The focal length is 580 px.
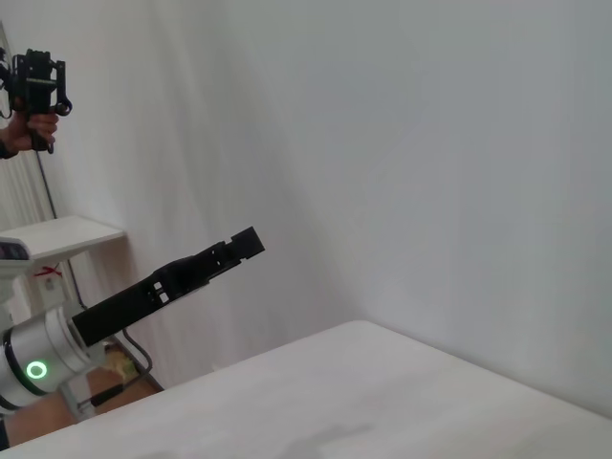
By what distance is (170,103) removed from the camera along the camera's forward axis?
1.305 meters

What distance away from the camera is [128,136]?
162.0cm

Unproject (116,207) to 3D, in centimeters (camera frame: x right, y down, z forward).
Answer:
(-65.1, -8.0, 193.1)

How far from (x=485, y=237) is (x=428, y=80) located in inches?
7.35

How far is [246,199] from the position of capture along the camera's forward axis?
1116 mm

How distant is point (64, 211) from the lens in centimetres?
270.7

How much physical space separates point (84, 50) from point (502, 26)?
152.5 centimetres

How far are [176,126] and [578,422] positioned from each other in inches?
40.37

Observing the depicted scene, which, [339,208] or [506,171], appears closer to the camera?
[506,171]

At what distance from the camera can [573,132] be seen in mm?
527

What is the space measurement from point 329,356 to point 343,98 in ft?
1.149

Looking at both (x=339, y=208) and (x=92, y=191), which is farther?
(x=92, y=191)

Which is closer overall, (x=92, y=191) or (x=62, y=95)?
(x=62, y=95)

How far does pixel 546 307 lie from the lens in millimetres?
599

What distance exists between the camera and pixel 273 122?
37.57 inches

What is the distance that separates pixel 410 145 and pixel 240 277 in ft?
2.061

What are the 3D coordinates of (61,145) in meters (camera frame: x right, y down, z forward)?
(-1.030, -0.350, 2.399)

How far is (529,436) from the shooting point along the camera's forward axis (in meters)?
0.554

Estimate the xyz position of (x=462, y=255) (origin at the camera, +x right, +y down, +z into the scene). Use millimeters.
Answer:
(175, 29, 678)

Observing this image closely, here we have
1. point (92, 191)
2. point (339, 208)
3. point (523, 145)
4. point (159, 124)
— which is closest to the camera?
point (523, 145)

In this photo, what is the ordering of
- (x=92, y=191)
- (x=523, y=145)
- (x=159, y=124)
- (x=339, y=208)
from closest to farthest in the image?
(x=523, y=145) < (x=339, y=208) < (x=159, y=124) < (x=92, y=191)

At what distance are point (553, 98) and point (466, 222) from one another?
17.4cm

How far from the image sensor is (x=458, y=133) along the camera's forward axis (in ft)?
2.090
